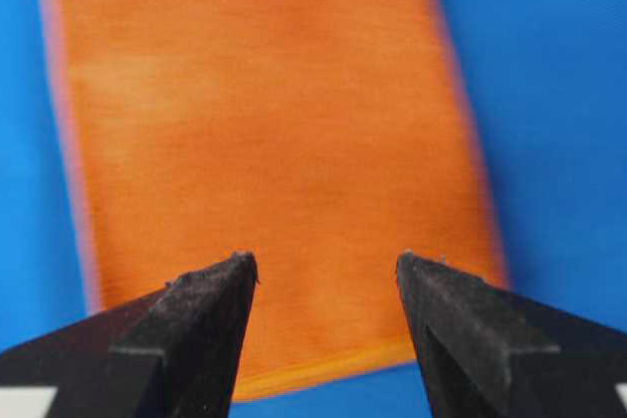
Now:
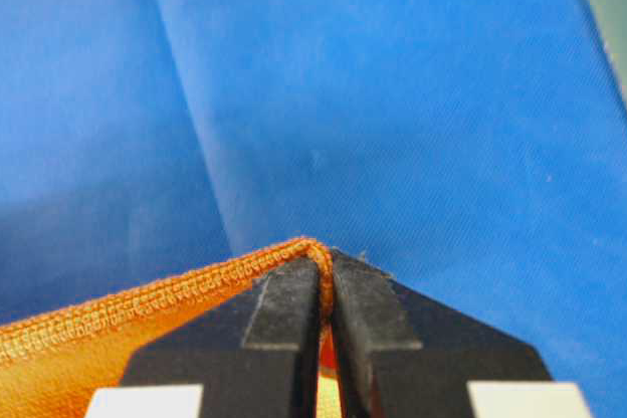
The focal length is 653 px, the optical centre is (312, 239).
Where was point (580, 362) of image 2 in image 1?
out of view
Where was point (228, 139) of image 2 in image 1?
out of view
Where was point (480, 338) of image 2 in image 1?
on the gripper
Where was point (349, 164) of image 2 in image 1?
out of view
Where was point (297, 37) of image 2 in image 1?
out of view
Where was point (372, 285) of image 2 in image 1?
on the gripper
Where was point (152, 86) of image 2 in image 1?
out of view
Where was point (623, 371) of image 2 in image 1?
out of view
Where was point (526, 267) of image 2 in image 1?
out of view
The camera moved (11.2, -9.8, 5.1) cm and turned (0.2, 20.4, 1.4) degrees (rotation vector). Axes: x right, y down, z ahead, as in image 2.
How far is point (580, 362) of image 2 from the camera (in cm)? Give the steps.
Same point in image 1: out of view, so can't triangulate
Depth: about 25.1 cm
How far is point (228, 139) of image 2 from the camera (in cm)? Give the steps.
Same point in image 1: out of view, so can't triangulate
Depth: about 24.9 cm
